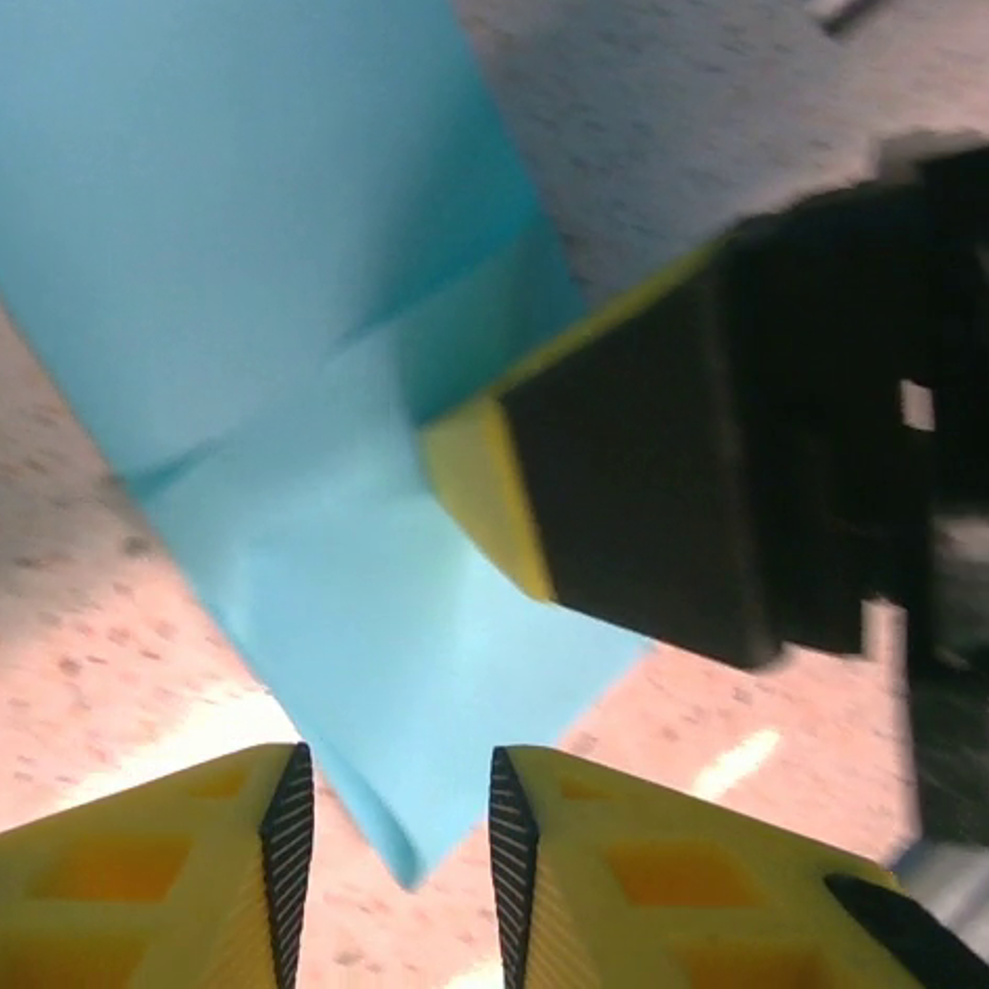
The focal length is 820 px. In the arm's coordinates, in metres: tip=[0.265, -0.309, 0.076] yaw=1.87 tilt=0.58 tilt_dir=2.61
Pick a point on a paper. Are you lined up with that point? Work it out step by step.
Paper: pixel (202, 214)
Where the gripper would land: (252, 639)
Gap right in the image ≈ -0.008 m
Gap up in the image ≈ 0.076 m
Image right, in the arm's axes = (cos(yaw), sin(yaw)) = (cos(1.87), sin(1.87)) = (-0.295, 0.956)
Image up, in the arm's axes = (-sin(yaw), cos(yaw)) = (-0.956, -0.295)
Move = gap right * image right + gap up * image up = -0.008 * (-0.295, 0.956) + 0.076 * (-0.956, -0.295) = (-0.070, -0.030) m
New position = tip + move = (0.265, -0.309) + (-0.070, -0.030) = (0.195, -0.339) m
Length of the move = sqrt((-0.070)^2 + (-0.030)^2) = 0.076 m
Lined up (within 0.02 m)? 0.076 >= 0.02, so no
